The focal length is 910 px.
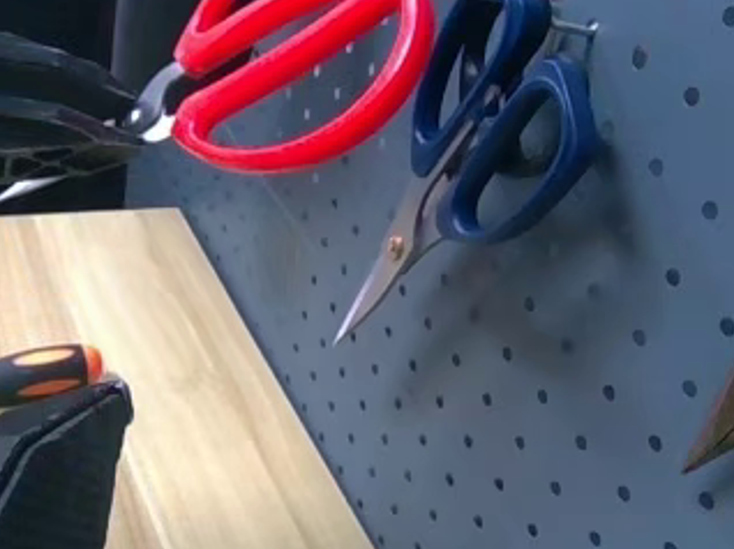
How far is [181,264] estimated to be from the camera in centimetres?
60.1

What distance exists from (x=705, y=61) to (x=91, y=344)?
37.7 cm

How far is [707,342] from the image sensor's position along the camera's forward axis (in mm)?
256

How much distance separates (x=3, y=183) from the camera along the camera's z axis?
0.904 feet

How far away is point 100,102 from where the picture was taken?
272mm

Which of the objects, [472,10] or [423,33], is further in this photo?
[472,10]

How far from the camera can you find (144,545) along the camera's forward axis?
0.41m

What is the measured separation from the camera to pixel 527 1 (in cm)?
27.8

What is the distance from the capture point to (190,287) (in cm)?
58.0

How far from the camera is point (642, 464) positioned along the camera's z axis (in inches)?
11.15

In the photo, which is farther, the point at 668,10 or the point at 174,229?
the point at 174,229

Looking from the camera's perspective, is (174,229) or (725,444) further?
(174,229)

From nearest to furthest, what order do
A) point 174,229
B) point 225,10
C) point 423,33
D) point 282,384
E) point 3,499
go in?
point 3,499, point 423,33, point 225,10, point 282,384, point 174,229

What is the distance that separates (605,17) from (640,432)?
127 mm

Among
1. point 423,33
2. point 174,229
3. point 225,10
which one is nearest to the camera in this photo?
point 423,33

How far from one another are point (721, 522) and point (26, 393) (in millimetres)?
351

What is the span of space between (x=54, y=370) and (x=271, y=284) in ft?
0.41

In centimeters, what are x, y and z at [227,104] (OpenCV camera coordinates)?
(-3.8, -4.5, 24.8)

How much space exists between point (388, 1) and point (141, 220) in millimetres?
435

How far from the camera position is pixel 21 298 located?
539 mm

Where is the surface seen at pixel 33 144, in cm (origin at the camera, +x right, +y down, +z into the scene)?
(-9.5, -3.7, 26.0)

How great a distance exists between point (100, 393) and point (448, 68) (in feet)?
0.78

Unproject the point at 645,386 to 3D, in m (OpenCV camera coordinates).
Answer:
(0.085, 0.035, 0.278)
